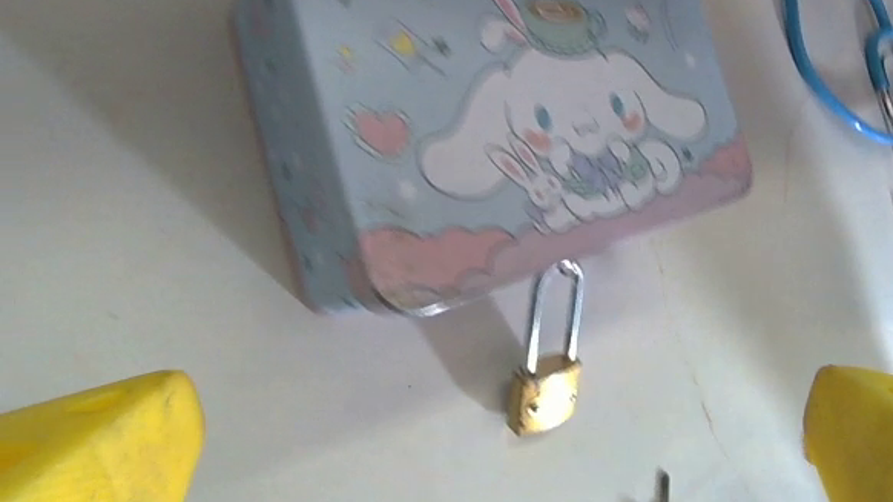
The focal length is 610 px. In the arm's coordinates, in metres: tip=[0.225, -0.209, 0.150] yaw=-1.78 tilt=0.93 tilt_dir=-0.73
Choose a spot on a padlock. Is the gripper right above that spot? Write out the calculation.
Padlock: at (545, 392)
Where the gripper would land: (277, 386)
Offset right in the image ≈ 0.099 m
Offset up in the image ≈ -0.004 m
Image right, in the arm's axes = (cos(yaw), sin(yaw)) = (cos(-1.78), sin(-1.78)) = (-0.208, -0.978)
Image up, in the arm's axes = (-sin(yaw), cos(yaw)) = (0.978, -0.208)
Move = offset right · image right + offset up · image up = 0.099 · (-0.208, -0.978) + (-0.004) · (0.978, -0.208) = (-0.025, -0.096) m
Goal = tip + move = (0.225, -0.209) + (-0.025, -0.096) = (0.200, -0.305) m
Distance to move = √((-0.025)² + (-0.096)²) = 0.099 m
Lined up (within 0.02 m)? 0.099 ≥ 0.02, so no
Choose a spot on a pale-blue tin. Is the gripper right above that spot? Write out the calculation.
Pale-blue tin: at (491, 85)
Where the gripper would land: (277, 386)
Offset right in the image ≈ 0.037 m
Offset up in the image ≈ 0.090 m
Image right, in the arm's axes = (cos(yaw), sin(yaw)) = (cos(-1.78), sin(-1.78)) = (-0.208, -0.978)
Image up, in the arm's axes = (-sin(yaw), cos(yaw)) = (0.978, -0.208)
Move = offset right · image right + offset up · image up = 0.037 · (-0.208, -0.978) + 0.090 · (0.978, -0.208) = (0.080, -0.055) m
Goal = tip + move = (0.225, -0.209) + (0.080, -0.055) = (0.305, -0.264) m
Distance to move = √(0.080² + (-0.055)²) = 0.097 m
Lined up (within 0.02 m)? 0.097 ≥ 0.02, so no
